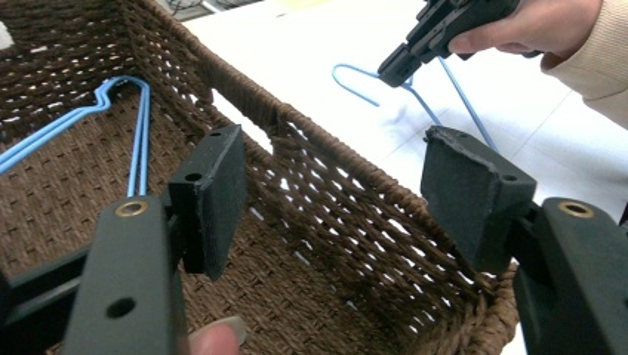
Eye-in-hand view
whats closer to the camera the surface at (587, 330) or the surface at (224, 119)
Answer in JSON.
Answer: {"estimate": "surface at (587, 330)"}
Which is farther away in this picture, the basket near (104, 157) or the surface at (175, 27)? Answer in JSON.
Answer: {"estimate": "basket near (104, 157)"}
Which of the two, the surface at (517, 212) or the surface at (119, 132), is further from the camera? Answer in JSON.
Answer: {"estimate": "surface at (119, 132)"}
